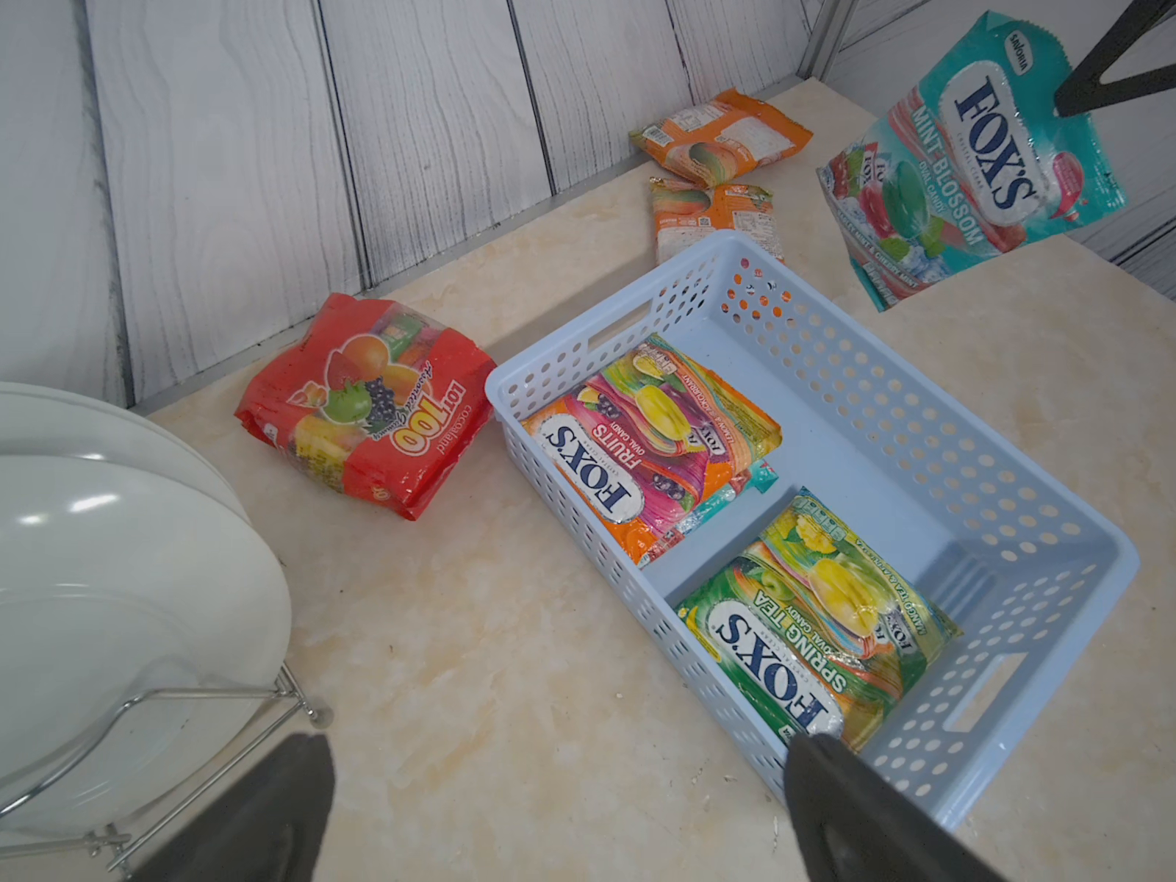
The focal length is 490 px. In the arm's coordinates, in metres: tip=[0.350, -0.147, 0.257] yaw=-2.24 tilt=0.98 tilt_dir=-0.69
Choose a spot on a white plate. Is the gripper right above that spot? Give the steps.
White plate: pixel (51, 551)
Going straight down, the gripper lands at: (536, 753)
Error right in the image ≈ -0.182 m
Error up in the image ≈ 0.063 m
Image right, in the arm's axes = (cos(yaw), sin(yaw)) = (cos(-2.24), sin(-2.24)) = (-0.620, -0.784)
Image up, in the arm's axes = (-sin(yaw), cos(yaw)) = (0.784, -0.620)
Move = error right * image right + error up * image up = -0.182 * (-0.620, -0.784) + 0.063 * (0.784, -0.620) = (0.162, 0.104) m
Target = tip + move = (0.350, -0.147) + (0.162, 0.104) = (0.512, -0.043) m
Distance to move = sqrt(0.162^2 + 0.104^2) = 0.193 m
Lined up (within 0.02 m)? 0.193 >= 0.02, so no
